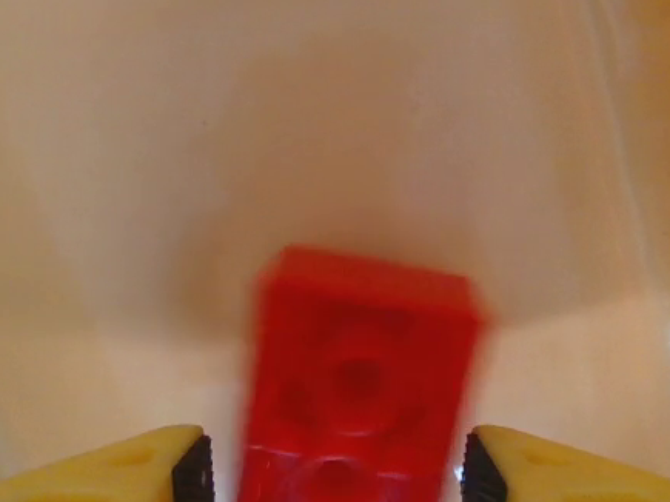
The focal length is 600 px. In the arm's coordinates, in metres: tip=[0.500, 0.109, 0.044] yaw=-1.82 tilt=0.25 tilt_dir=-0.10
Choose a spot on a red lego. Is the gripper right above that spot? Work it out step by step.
Red lego: pixel (353, 430)
Where the gripper would land: (338, 452)
Gap right in the image ≈ 0.002 m
Gap up in the image ≈ 0.008 m
Image right, in the arm's axes = (cos(yaw), sin(yaw)) = (cos(-1.82), sin(-1.82)) = (-0.247, -0.969)
Image up, in the arm's axes = (-sin(yaw), cos(yaw)) = (0.969, -0.247)
Move = gap right × image right + gap up × image up = 0.002 × (-0.247, -0.969) + 0.008 × (0.969, -0.247) = (0.007, -0.004) m
Goal = tip + move = (0.500, 0.109) + (0.007, -0.004) = (0.507, 0.105) m
Distance to move = √(0.007² + (-0.004)²) = 0.008 m
Lined up (within 0.02 m)? 0.008 < 0.02, so yes
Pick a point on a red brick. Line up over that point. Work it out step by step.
Red brick: pixel (362, 378)
Where the gripper would land: (338, 452)
Gap right in the image ≈ 0.003 m
Gap up in the image ≈ 0.015 m
Image right, in the arm's axes = (cos(yaw), sin(yaw)) = (cos(-1.82), sin(-1.82)) = (-0.247, -0.969)
Image up, in the arm's axes = (-sin(yaw), cos(yaw)) = (0.969, -0.247)
Move = gap right × image right + gap up × image up = 0.003 × (-0.247, -0.969) + 0.015 × (0.969, -0.247) = (0.014, -0.007) m
Goal = tip + move = (0.500, 0.109) + (0.014, -0.007) = (0.514, 0.102) m
Distance to move = √(0.014² + (-0.007)²) = 0.016 m
Lined up already (within 0.02 m)? 0.016 < 0.02, so yes
